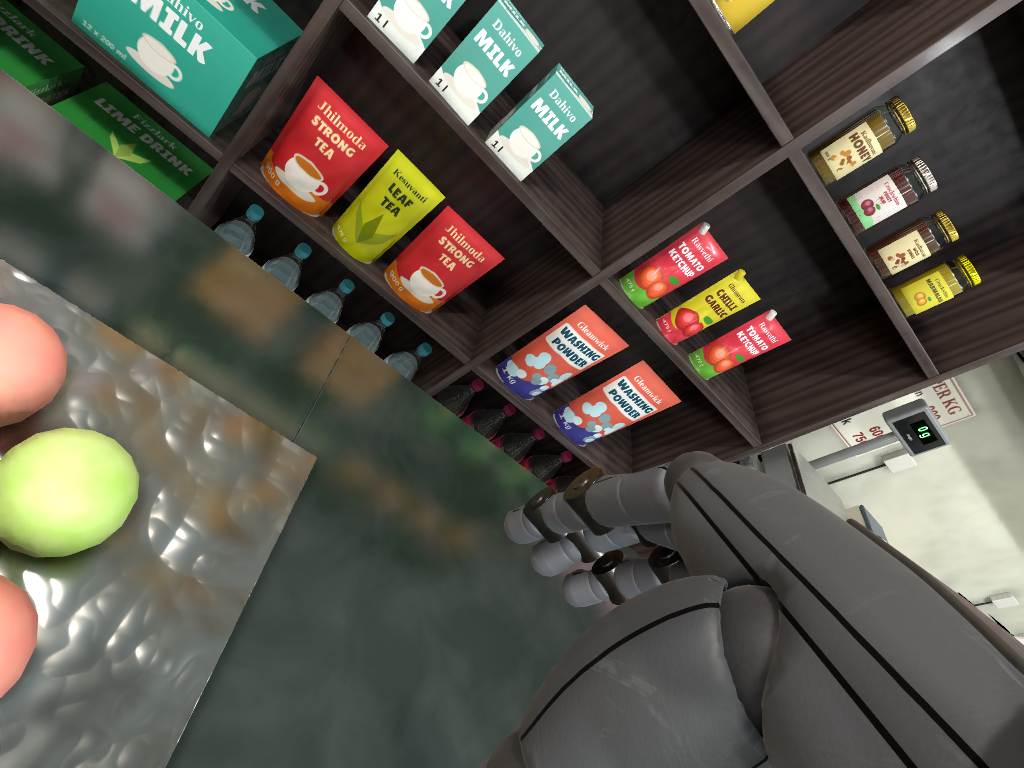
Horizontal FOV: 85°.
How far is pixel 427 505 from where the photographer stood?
0.370m

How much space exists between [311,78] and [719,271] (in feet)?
3.425

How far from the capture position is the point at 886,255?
1066 mm

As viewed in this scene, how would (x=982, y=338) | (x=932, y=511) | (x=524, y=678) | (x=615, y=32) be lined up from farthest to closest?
1. (x=932, y=511)
2. (x=982, y=338)
3. (x=615, y=32)
4. (x=524, y=678)

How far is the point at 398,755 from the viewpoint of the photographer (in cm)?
28.3

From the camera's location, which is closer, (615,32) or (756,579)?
(756,579)

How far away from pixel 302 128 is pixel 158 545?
102.0 centimetres

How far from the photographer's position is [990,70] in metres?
1.075

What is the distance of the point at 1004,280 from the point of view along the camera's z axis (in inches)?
48.62

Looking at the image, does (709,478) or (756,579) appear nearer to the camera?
(756,579)

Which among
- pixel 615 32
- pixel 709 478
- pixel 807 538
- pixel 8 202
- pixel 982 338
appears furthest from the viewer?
pixel 982 338

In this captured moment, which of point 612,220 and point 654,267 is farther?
point 612,220

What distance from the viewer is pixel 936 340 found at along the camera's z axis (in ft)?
4.147

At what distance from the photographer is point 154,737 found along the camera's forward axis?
0.703 ft

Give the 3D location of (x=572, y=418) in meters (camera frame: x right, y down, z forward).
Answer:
(0.161, 0.092, 1.492)

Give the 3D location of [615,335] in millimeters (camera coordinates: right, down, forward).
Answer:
(242, -114, 1316)

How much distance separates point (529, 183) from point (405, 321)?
73.8cm

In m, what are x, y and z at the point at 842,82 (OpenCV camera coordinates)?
(0.544, -0.497, 0.926)

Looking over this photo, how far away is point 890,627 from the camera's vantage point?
60 mm

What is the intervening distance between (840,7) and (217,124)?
117.8 centimetres

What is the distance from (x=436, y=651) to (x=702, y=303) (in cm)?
103.4

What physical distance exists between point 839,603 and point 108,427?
286mm

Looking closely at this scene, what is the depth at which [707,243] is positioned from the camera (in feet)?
3.653
